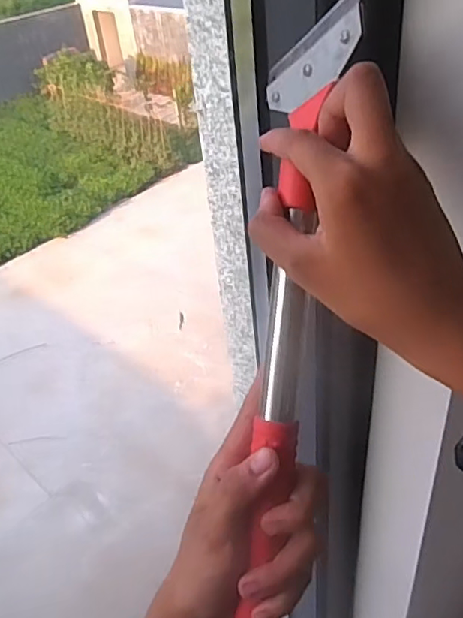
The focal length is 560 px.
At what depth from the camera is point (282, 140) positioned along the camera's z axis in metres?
0.286

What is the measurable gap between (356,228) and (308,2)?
14.2 cm

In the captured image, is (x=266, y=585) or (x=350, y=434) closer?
(x=266, y=585)

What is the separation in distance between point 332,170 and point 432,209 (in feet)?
0.203

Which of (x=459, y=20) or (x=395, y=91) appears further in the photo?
(x=395, y=91)

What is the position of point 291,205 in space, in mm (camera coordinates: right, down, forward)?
(32, -56, 302)

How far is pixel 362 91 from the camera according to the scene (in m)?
0.254

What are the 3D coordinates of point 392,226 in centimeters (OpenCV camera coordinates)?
(7.2, -3.7, 25.0)

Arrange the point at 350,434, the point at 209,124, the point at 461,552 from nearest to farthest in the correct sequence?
the point at 209,124 → the point at 350,434 → the point at 461,552

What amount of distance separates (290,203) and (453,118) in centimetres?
11.9

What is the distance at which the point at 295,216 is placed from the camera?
30.3 cm

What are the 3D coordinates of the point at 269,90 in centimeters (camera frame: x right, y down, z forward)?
(2.3, -13.5, 34.4)

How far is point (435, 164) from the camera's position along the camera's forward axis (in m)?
0.354

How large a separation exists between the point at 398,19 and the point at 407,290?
0.176 m

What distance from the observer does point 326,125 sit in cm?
28.3

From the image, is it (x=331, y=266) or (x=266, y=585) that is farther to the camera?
(x=266, y=585)

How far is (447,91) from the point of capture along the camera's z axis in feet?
1.071

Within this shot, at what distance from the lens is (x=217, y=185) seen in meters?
0.514

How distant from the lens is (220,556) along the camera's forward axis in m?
0.303

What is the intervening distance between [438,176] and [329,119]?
0.114 m

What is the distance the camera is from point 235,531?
0.303m

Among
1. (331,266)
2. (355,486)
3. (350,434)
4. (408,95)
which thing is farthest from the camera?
(355,486)

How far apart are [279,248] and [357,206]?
0.161ft
